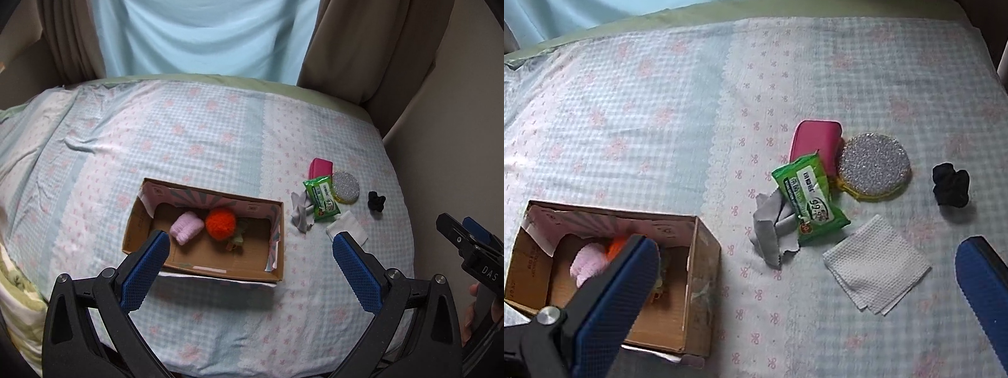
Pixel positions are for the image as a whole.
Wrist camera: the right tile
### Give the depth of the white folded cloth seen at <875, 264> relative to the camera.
roughly 44.3 centimeters

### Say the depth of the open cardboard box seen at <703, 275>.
roughly 40.4 centimeters

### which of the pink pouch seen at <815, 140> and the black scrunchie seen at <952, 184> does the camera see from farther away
the pink pouch

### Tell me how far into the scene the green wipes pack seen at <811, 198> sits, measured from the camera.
roughly 46.8 centimeters

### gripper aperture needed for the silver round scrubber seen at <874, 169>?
roughly 11.1 centimeters

